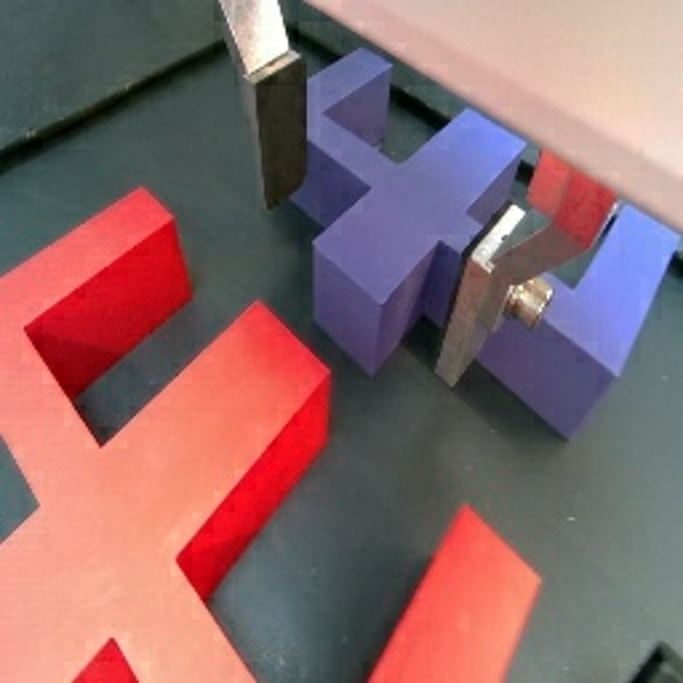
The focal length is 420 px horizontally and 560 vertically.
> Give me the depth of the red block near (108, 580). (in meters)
0.088
